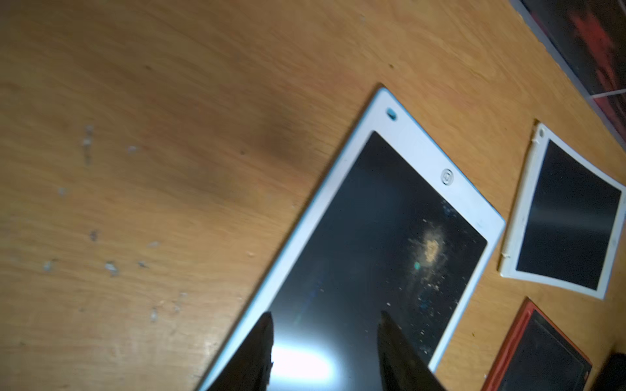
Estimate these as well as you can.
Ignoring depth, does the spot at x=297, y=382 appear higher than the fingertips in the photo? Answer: no
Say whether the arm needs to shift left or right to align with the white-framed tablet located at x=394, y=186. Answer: right
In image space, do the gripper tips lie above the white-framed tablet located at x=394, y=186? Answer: no
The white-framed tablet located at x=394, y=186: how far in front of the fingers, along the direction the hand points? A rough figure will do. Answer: roughly 4 in
